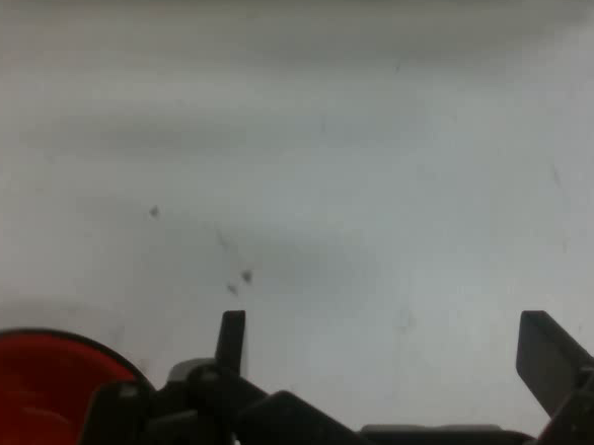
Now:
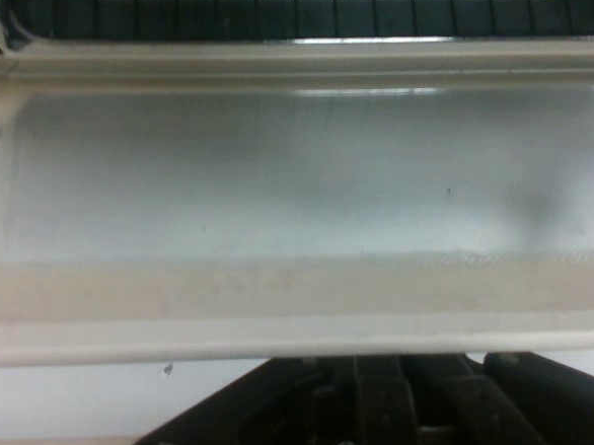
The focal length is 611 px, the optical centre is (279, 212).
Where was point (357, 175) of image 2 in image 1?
[320, 49]
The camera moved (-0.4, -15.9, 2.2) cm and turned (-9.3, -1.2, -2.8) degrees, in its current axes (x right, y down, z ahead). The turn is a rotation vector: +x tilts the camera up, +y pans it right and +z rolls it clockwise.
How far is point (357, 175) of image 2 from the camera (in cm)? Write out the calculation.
Match in image 1: (320, 49)
Lens distortion: small
With the camera's turn undone = (320, 49) rotated by (9.3, 1.2, 2.8) degrees = (347, -61)
Disparity in y = -61 − 175 = -236 px
Pixels from centre = -61 − 212 = -273 px
Depth = (focal length × move down − pixels from centre × move ahead) ÷ disparity = (611 × (-15.9) − (-273) × 2.2) ÷ (-236) = (-9714.9 − (-600.6)) ÷ (-236) = -9114.3 ÷ (-236) = 38.6 cm
